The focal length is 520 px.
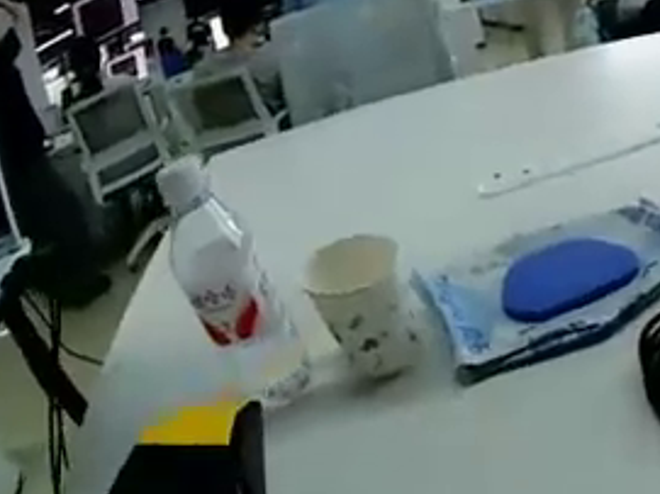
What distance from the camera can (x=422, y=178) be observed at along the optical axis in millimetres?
633

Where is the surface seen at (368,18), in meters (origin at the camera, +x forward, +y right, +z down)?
(1.264, 0.072, -0.590)

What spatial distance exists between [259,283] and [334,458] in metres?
0.12

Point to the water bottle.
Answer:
[217, 271]

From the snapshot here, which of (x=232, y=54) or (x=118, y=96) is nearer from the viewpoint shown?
(x=232, y=54)

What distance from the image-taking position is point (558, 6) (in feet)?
10.61

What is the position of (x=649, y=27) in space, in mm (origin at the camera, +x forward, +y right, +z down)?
(2129, 1598, -1160)

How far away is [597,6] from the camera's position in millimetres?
2234

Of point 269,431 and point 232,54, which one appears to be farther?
point 232,54

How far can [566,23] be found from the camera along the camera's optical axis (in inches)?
125.28

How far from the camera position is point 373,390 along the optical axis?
0.35 m

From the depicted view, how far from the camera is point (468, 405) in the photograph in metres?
0.30

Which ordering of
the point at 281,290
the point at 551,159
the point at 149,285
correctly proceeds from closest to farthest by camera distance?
1. the point at 281,290
2. the point at 551,159
3. the point at 149,285

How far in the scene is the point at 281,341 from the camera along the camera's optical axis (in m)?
0.35

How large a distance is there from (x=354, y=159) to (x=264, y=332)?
488 mm

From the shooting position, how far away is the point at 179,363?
462 millimetres

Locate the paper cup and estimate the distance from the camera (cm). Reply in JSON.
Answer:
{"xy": [364, 300], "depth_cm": 31.5}

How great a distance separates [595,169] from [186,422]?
0.52 m

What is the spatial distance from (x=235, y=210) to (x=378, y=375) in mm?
471
